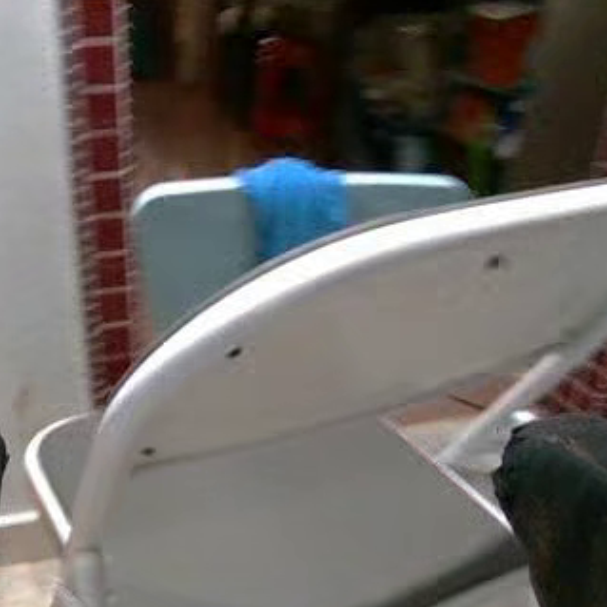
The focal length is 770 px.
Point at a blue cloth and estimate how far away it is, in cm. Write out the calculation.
Location: (297, 198)
Opposite edges: (254, 214), (342, 185)
Span in the image = √((342 - 254)² + (214 - 185)²) = 93 px
Physical span ≈ 9.9 cm
Distance = focal length × physical span / span in the image = 770 × 9.9 / 93 = 82.0 cm
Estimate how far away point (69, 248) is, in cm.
100.3
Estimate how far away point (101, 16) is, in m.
0.872
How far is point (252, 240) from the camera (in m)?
0.835
